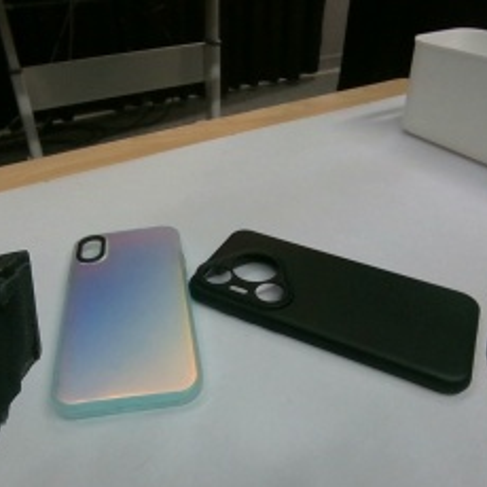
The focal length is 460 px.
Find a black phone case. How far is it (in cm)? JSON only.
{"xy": [384, 318], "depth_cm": 26.0}
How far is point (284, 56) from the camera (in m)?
2.564
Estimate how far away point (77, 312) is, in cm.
26.5
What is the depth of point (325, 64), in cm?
279.4
